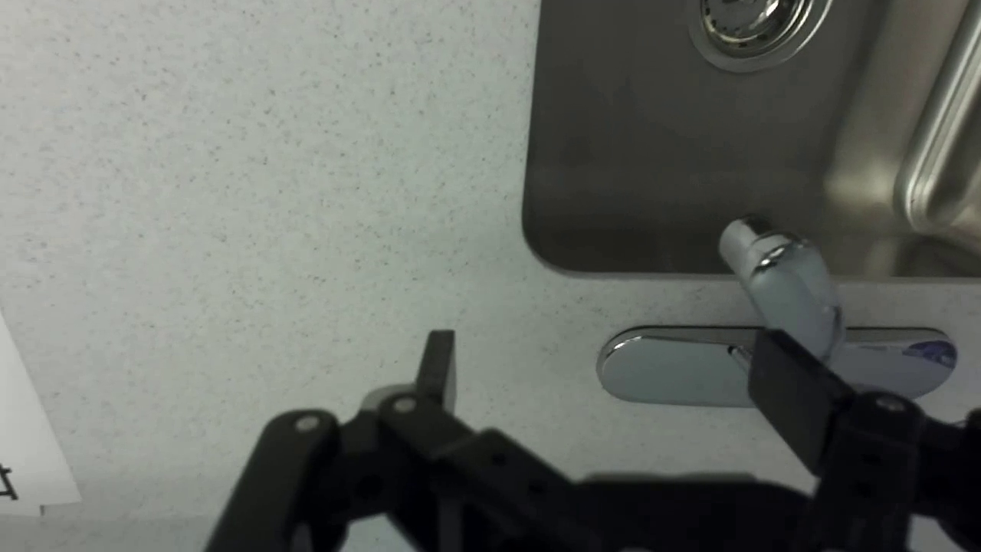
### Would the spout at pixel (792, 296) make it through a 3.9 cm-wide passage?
Yep

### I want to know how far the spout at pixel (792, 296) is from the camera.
189 mm.

